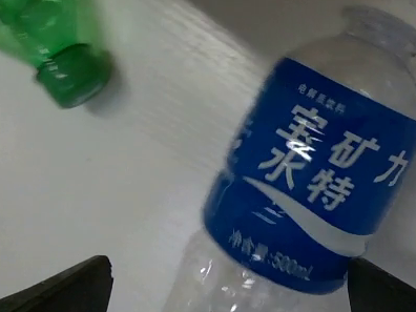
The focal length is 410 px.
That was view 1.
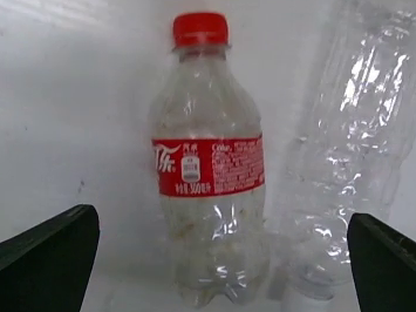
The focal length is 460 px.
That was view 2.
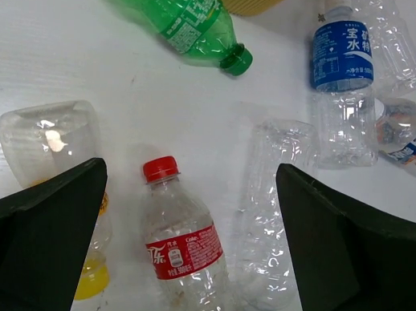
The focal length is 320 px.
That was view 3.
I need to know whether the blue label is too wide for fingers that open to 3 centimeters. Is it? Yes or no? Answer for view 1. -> yes
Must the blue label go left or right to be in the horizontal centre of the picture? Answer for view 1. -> left
